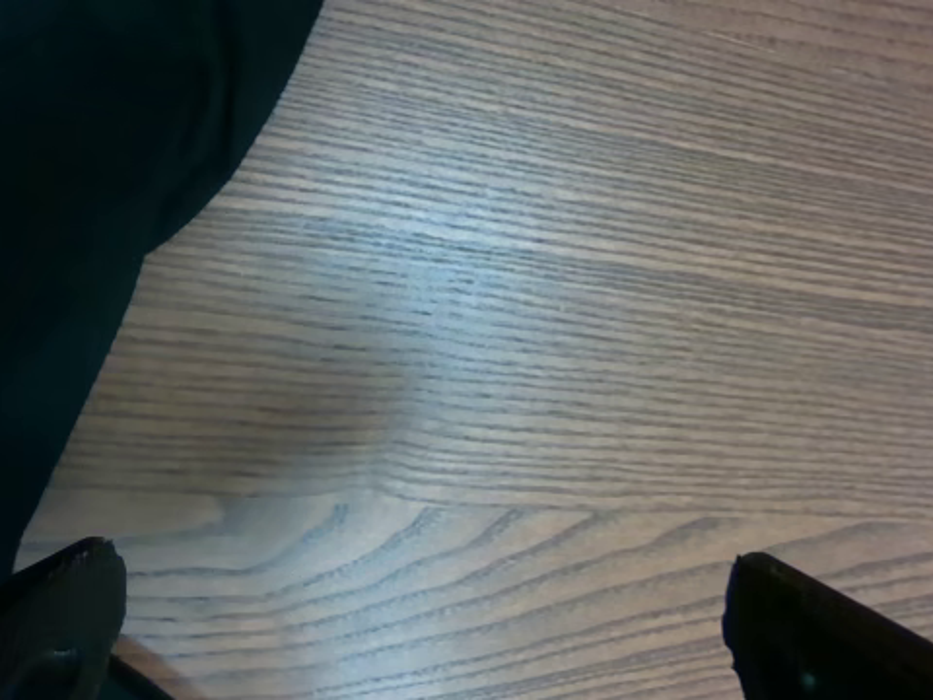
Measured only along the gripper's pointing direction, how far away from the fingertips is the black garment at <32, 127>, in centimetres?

9.8 centimetres

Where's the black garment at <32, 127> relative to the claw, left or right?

left

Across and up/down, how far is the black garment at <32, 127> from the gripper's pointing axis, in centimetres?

left by 10.1 centimetres, up by 5.3 centimetres

